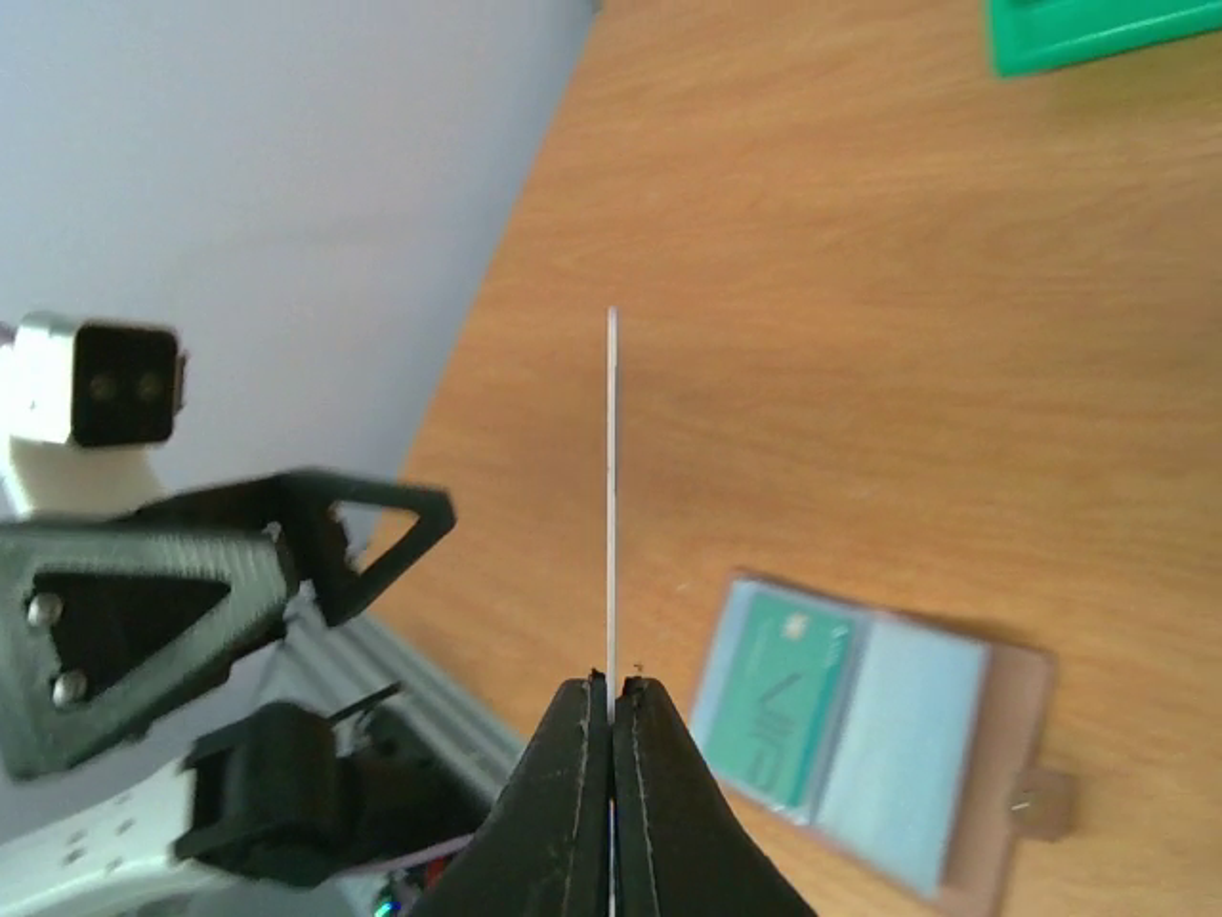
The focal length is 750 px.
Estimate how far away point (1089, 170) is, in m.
0.343
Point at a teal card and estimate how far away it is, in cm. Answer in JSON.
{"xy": [787, 669], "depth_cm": 34.6}
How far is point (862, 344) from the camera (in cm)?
39.6
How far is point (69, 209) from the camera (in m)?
0.572
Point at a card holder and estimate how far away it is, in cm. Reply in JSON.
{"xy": [884, 726], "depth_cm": 30.8}
